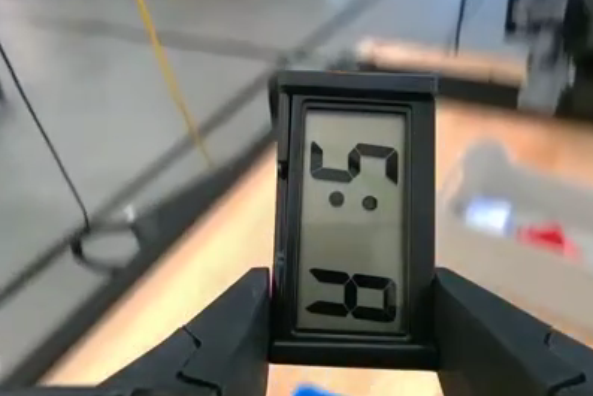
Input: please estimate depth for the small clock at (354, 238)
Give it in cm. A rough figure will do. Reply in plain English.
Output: In this image, the depth of the small clock at (354, 238) is roughly 10 cm.
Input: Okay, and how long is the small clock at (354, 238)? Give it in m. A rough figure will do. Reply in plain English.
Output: The real-world length of the small clock at (354, 238) comes to approximately 0.06 m.
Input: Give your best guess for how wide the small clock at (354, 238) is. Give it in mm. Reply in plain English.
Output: In reality, the small clock at (354, 238) is 33 mm wide.
